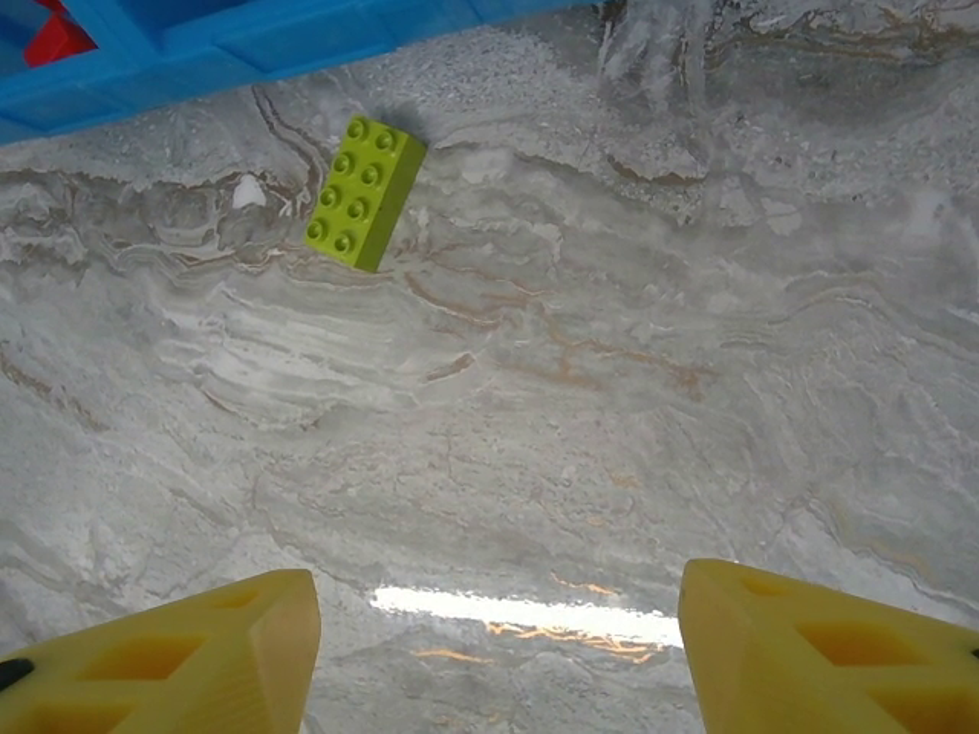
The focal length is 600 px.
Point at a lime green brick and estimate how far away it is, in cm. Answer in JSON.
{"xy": [378, 159], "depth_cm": 26.4}
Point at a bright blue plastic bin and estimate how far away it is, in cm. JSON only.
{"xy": [164, 52], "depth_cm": 25.8}
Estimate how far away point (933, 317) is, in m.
0.209
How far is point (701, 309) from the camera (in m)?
0.235
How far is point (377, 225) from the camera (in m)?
0.269
